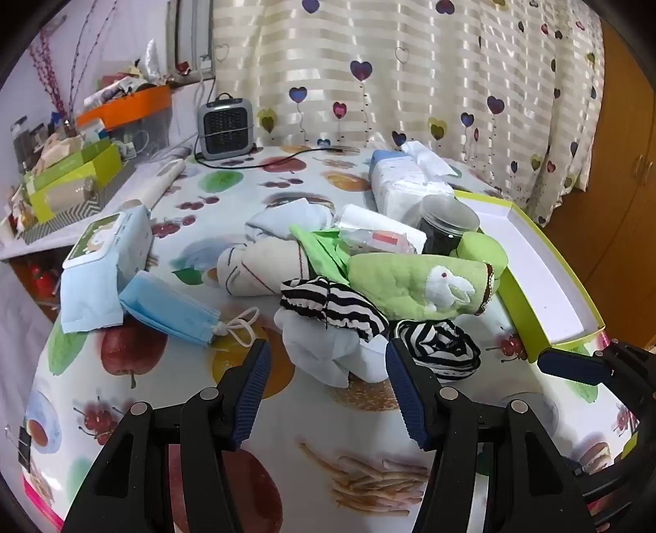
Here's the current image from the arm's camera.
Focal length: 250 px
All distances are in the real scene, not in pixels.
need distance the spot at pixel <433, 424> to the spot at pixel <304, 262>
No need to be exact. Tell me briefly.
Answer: Approximately 153 mm.
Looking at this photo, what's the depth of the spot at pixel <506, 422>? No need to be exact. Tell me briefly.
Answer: Roughly 58 mm.
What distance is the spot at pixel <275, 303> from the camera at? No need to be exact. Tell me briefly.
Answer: 218 mm or so.
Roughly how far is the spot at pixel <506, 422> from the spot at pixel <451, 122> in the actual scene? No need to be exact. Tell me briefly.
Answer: 809 mm or so.
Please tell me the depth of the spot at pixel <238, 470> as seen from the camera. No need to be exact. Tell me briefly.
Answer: 120 mm, roughly.
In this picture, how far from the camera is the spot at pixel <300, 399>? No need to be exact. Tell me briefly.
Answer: 161 mm.
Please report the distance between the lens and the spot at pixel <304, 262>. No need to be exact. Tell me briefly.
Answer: Its depth is about 198 mm.
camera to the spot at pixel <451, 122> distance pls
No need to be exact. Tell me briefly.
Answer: Looks like 591 mm.
